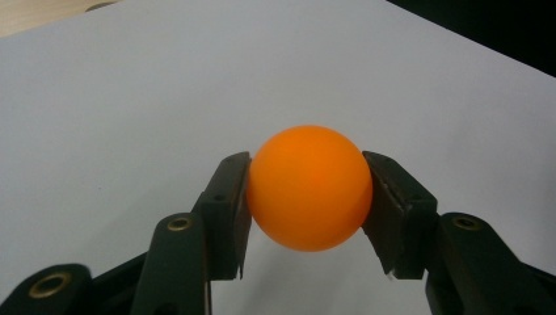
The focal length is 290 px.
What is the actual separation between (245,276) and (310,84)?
0.159 meters

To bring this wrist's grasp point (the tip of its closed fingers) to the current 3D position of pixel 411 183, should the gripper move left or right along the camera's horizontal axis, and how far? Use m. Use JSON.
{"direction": "right", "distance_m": 0.026}

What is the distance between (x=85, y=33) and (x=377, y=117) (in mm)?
247

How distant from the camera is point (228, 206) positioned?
0.070 metres

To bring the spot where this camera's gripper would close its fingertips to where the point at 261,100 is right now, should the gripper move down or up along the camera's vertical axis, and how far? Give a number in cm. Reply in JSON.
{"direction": "up", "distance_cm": 5.1}

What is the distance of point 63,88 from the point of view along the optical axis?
19.5cm

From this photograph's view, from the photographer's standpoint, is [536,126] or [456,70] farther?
[456,70]

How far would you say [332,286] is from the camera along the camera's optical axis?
148 millimetres

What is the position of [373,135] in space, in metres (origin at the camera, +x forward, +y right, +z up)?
(0.215, 0.071, 0.016)

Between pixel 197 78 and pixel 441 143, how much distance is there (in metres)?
0.197

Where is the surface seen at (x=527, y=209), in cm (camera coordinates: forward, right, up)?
(19.7, 17.4, -3.6)

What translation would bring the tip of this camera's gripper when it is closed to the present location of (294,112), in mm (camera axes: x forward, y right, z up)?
(103, 3, 42)

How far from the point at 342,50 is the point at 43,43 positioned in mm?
249

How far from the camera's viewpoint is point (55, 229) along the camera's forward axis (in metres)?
0.143

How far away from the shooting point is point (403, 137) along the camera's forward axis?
8.61 inches

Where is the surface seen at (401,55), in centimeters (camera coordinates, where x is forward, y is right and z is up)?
(28.4, 12.4, 10.2)

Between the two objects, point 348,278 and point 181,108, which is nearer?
point 348,278

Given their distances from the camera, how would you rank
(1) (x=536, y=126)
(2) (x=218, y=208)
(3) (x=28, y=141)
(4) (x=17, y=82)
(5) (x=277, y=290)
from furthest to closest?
(1) (x=536, y=126), (4) (x=17, y=82), (3) (x=28, y=141), (5) (x=277, y=290), (2) (x=218, y=208)

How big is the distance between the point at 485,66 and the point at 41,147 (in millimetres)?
393

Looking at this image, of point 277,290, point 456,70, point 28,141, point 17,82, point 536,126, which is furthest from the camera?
point 456,70

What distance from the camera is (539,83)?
29.4cm

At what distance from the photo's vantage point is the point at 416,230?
0.224 ft

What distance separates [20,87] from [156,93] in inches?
3.43

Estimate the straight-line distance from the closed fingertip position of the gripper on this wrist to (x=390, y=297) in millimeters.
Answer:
90

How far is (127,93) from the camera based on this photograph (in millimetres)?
202

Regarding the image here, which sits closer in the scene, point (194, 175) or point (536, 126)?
point (194, 175)

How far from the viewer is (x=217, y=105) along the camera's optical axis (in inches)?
8.20
